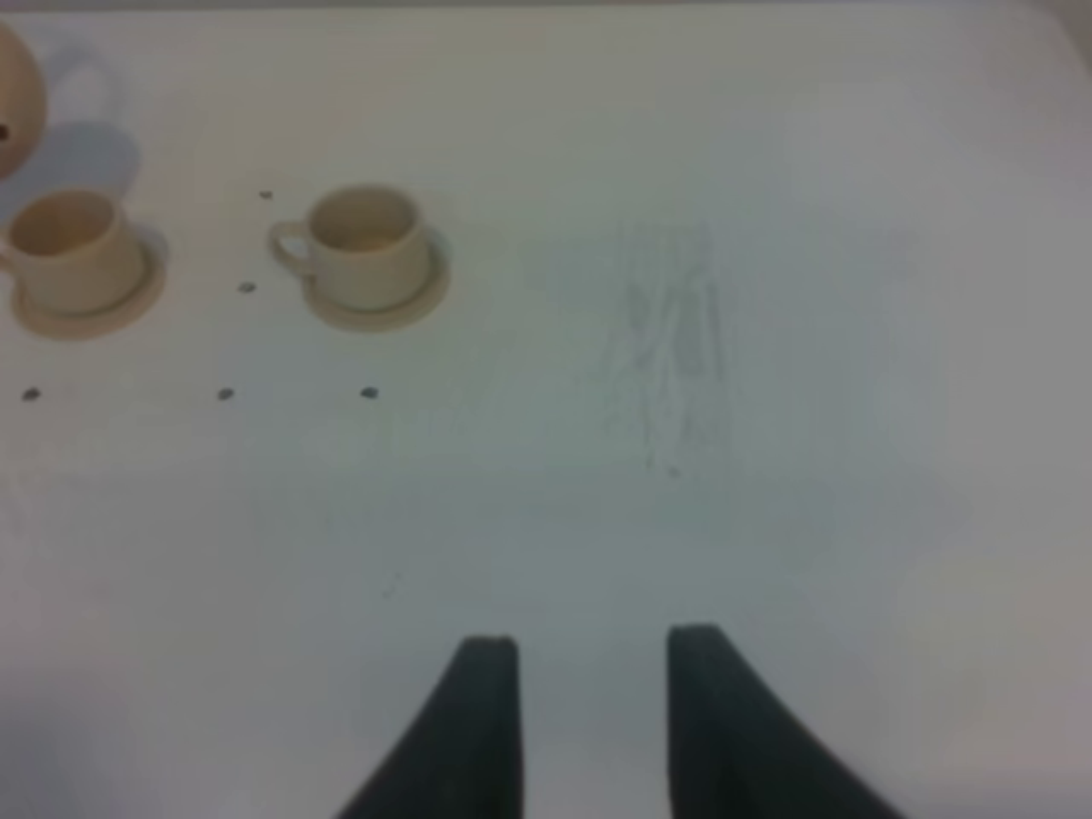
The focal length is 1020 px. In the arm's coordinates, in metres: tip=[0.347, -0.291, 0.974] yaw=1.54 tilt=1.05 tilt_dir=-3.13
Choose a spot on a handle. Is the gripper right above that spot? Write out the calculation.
Handle: at (282, 231)
Where the gripper would land: below the image
Gap right in the image ≈ -0.150 m
Gap up in the image ≈ 0.339 m
Image right, in the arm's axes = (cos(yaw), sin(yaw)) = (cos(1.54), sin(1.54)) = (0.031, 1.000)
Image up, in the arm's axes = (-sin(yaw), cos(yaw)) = (-1.000, 0.031)
Move = gap right × image right + gap up × image up = -0.150 × (0.031, 1.000) + 0.339 × (-1.000, 0.031) = (-0.344, -0.139) m
Target = tip + move = (0.347, -0.291) + (-0.344, -0.139) = (0.003, -0.430) m
Distance to move = √((-0.344)² + (-0.139)²) = 0.371 m
Lined up (within 0.02 m)? 0.371 ≥ 0.02, so no
